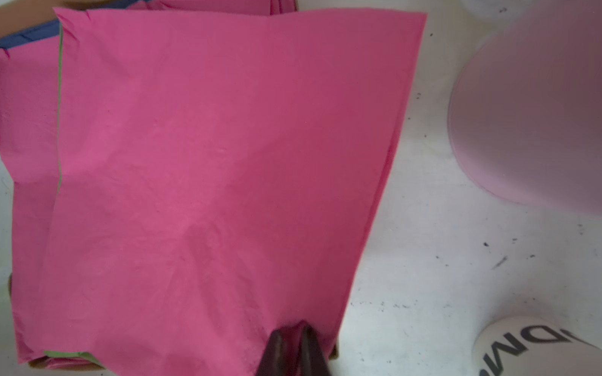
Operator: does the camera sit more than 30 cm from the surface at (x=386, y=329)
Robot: Nope
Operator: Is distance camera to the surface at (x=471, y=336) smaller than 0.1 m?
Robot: Nope
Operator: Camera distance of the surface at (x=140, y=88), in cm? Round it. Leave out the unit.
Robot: 14
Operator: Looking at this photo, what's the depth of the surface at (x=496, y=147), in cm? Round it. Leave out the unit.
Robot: 12
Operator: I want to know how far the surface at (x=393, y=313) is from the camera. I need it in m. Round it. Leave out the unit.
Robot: 0.19
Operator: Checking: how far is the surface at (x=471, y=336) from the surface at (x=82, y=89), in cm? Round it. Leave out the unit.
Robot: 30
